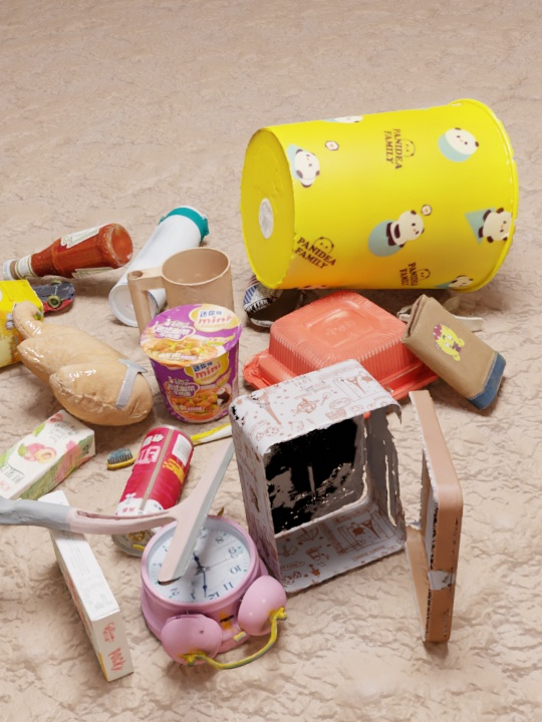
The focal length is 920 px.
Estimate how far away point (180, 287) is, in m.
1.074
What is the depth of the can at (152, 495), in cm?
90.7
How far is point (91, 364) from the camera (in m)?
1.000
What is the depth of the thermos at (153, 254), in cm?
124.3
